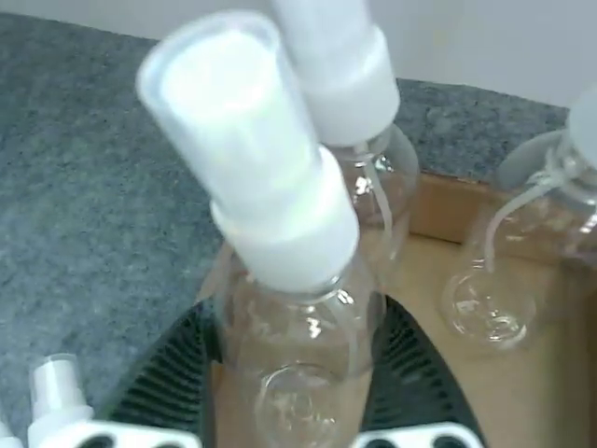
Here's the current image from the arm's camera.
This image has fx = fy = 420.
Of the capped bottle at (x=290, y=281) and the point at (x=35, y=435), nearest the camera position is the capped bottle at (x=290, y=281).
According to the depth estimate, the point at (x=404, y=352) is 0.099 meters from the camera.
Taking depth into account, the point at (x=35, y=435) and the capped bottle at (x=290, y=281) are 0.138 meters apart.
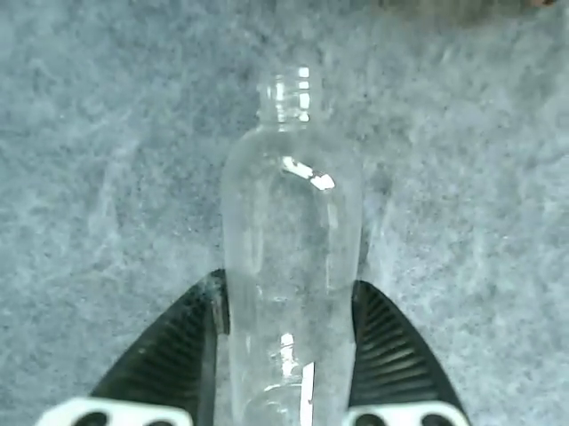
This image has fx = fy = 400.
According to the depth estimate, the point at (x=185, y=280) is 0.140 meters from the camera.
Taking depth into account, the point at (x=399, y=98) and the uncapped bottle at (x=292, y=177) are 0.042 meters apart.
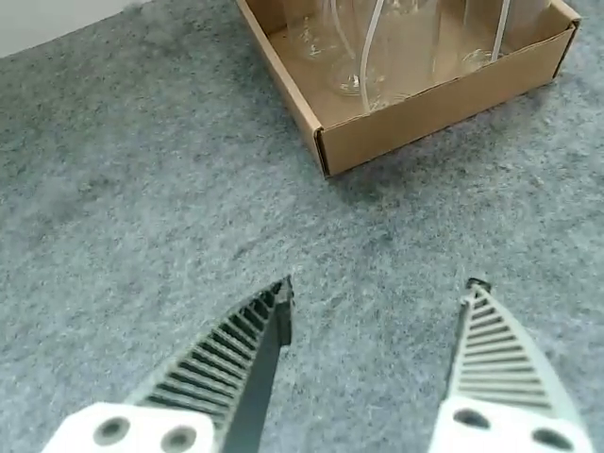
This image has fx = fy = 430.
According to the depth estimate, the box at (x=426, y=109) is 0.229 meters from the camera.
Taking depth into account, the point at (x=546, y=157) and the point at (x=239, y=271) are 0.177 meters apart.
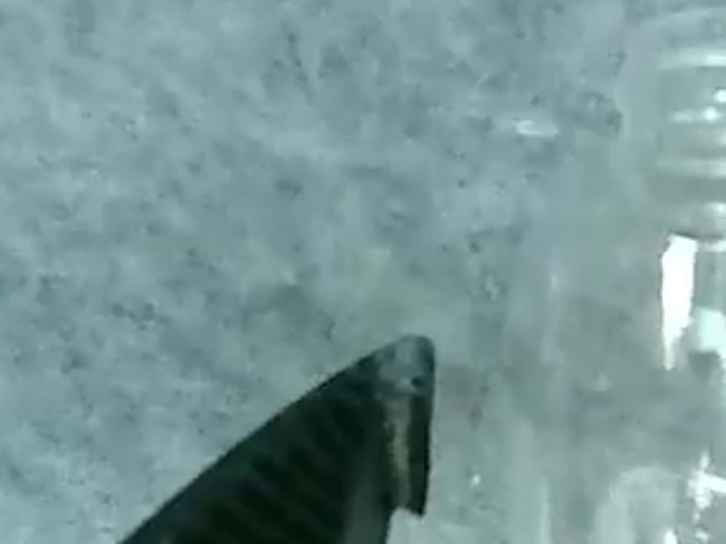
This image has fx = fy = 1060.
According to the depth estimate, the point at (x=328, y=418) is 0.112 meters from the camera.
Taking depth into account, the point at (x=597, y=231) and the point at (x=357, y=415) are 0.035 meters apart.
